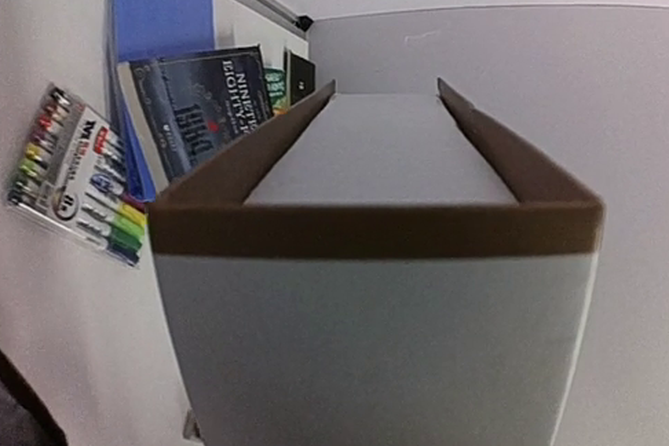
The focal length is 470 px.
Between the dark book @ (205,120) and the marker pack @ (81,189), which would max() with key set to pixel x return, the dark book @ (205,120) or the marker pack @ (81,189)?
the dark book

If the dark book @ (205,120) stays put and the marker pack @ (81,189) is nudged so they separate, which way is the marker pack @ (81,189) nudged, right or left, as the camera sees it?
left

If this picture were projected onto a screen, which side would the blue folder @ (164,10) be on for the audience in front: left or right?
left

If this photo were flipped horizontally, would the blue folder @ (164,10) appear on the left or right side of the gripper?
right

